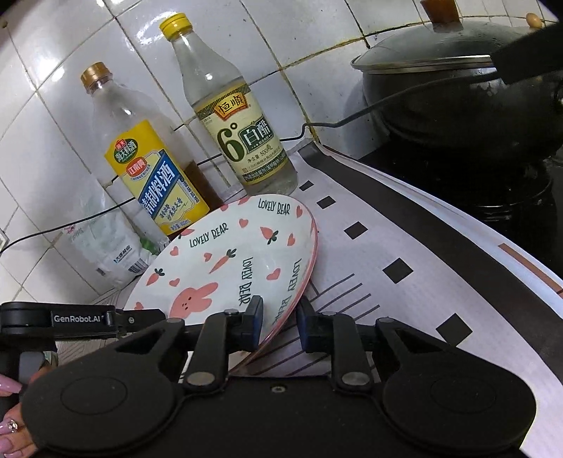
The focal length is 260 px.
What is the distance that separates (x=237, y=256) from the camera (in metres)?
0.234

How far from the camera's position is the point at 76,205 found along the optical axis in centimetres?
28.1

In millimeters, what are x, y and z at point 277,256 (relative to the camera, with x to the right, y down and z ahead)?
(-1, 9, 193)

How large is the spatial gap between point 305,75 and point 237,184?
0.593 feet

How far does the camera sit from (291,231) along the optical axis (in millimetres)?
194

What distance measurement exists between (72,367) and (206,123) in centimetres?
24.7

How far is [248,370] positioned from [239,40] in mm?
357

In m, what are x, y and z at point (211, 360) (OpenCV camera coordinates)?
(-0.018, 0.031, 0.065)

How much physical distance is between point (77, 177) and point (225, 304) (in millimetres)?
295

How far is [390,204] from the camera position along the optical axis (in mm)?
196

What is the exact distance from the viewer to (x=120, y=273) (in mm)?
309

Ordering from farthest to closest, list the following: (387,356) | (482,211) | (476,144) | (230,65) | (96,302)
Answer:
(96,302), (230,65), (482,211), (476,144), (387,356)

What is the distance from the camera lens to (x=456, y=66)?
11.9cm

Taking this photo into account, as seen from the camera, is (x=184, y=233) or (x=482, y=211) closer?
(x=482, y=211)

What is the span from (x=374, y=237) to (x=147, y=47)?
34.0 cm

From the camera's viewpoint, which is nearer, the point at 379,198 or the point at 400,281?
the point at 400,281

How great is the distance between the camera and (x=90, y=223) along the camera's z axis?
28.2cm

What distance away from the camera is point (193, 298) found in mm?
218

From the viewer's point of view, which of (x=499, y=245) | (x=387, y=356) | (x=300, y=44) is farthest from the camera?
(x=300, y=44)

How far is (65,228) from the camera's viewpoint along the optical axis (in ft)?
0.938

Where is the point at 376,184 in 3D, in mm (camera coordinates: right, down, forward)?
(90, -55, 226)

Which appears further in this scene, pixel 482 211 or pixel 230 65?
pixel 230 65

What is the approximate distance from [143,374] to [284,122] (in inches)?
13.69
